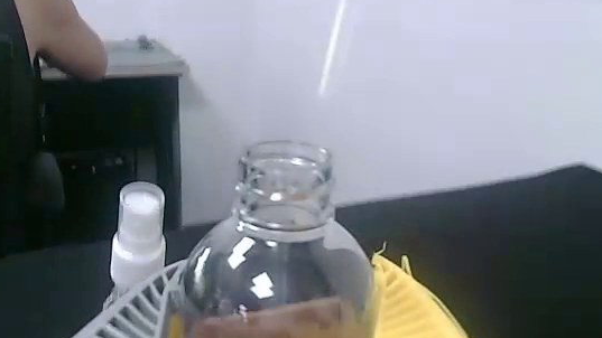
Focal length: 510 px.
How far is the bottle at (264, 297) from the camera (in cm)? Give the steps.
True size ≈ 4.2 cm
Edges: (177, 297), (372, 297)
Size in the image = 372 - 177 = 195 px
Distance = focal length · true size / size in the image = 510 · 4.2 / 195 = 11.0 cm
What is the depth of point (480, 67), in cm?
89.4
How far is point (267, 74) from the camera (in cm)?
165.8
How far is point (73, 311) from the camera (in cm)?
37.9
